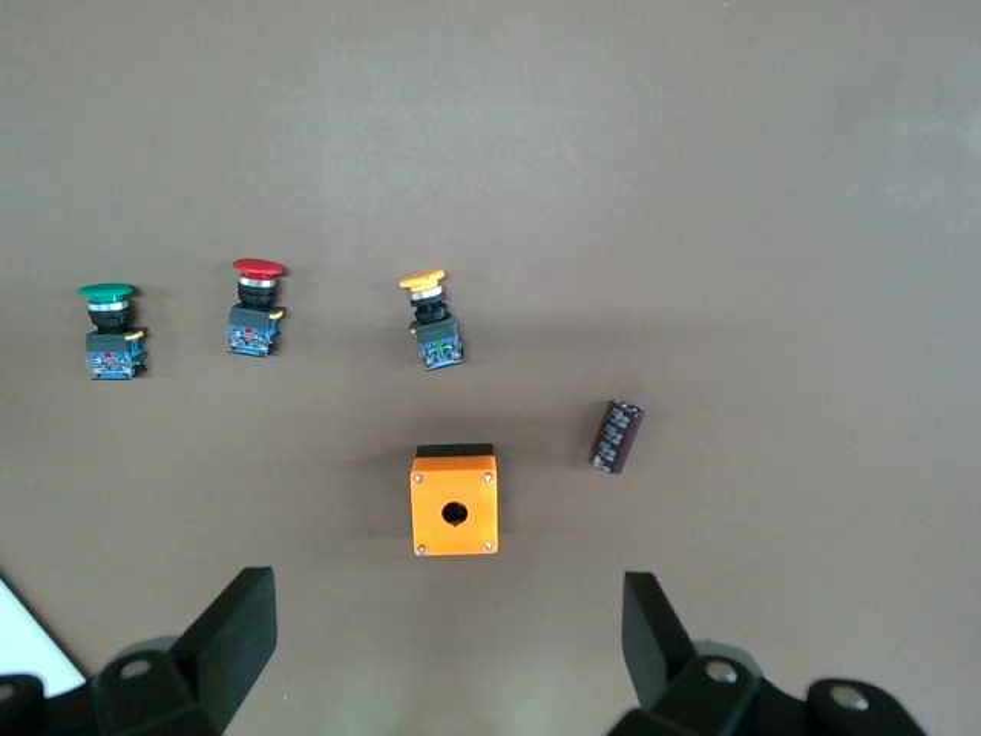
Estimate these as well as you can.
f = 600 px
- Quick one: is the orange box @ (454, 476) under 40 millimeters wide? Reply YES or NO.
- NO
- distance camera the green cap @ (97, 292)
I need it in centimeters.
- Roughly 48.2 centimeters
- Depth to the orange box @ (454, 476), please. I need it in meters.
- Roughly 0.497 meters
